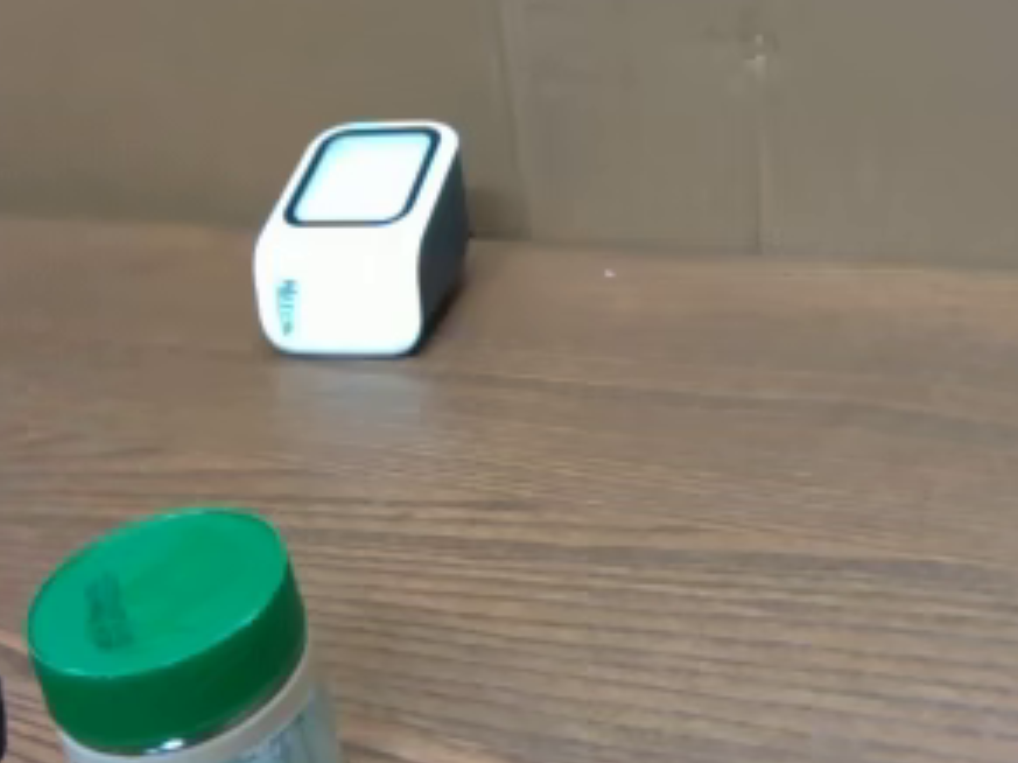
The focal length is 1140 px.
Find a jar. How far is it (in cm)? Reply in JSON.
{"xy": [173, 649], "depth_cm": 26.3}
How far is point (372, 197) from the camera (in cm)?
59.0
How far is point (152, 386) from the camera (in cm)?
57.5
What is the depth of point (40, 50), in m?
0.82
